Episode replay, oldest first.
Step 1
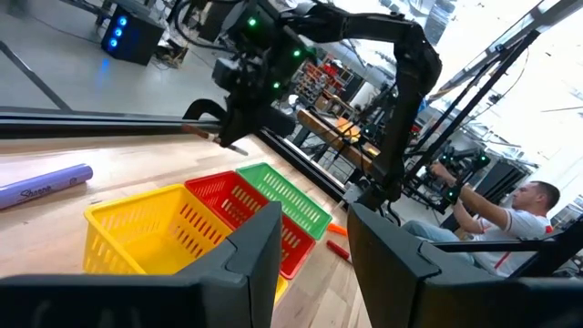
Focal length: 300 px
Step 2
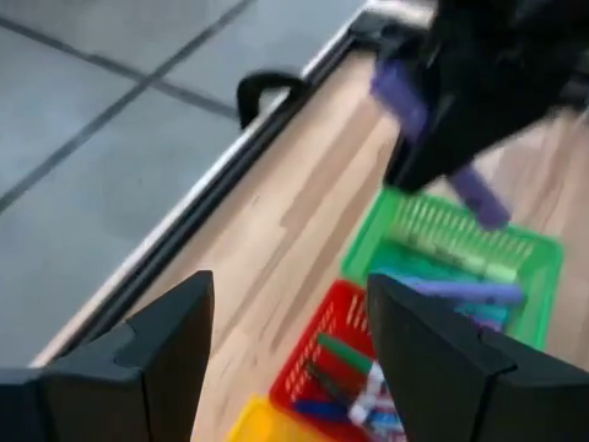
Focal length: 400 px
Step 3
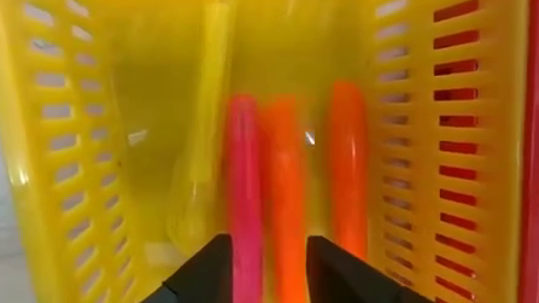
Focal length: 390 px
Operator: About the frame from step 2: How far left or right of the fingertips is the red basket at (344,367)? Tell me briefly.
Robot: Just about 54 millimeters right.
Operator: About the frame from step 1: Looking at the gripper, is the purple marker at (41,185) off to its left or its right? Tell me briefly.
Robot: Should be left.
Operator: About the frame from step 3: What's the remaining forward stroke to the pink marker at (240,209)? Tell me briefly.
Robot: About 21 millimeters.
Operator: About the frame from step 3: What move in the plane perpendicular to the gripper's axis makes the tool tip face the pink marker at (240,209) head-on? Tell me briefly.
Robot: Jog 10 millimeters left and 5 millimeters up.
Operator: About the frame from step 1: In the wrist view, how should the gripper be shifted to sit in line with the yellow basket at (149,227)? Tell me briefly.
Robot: Move the gripper 153 millimeters left and 100 millimeters down.
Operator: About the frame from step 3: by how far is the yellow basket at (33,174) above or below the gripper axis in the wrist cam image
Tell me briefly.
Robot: Just 32 millimeters up.
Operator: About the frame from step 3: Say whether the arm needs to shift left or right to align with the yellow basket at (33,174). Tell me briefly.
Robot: Should be left.
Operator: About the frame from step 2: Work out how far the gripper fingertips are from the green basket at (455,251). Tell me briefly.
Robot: Approximately 309 millimeters.
